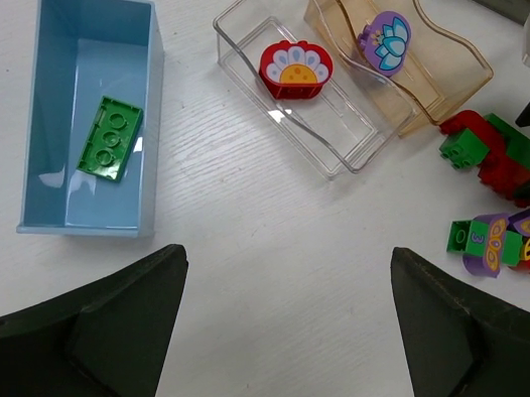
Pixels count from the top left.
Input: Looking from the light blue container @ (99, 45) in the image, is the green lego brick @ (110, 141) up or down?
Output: Down.
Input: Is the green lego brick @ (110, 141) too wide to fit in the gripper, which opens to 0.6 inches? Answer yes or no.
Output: Yes.
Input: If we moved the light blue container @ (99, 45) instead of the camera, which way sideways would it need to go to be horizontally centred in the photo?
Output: Right.
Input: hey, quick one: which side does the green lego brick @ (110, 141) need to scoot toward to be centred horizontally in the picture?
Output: Right.
